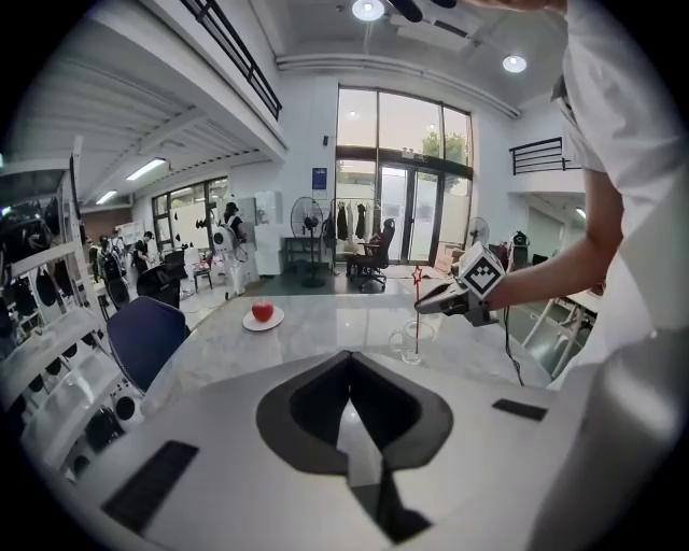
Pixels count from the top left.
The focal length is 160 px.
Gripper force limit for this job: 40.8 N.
Operator: What's farther from the viewpoint: pixel <255, 287> or the cup @ <413, 342>?
Robot: pixel <255, 287>
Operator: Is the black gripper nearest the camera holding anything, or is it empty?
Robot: It looks empty.
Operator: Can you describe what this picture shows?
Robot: A wide-angle view of a bright, high-ceilinged workshop where someone holding a gripper device works at a pale marbled table with a plate and a clear cup on it.
Operator: How much is the distance from pixel <347, 215> to the cup @ <413, 342> in metres? Number only.
Robot: 3.15
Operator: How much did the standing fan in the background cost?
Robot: I can't tell the fan's price from the photo.
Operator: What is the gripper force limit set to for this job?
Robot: 40.8 N
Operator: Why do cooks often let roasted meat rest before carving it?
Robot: Resting helps the meat hold on to its juices when it is cut.
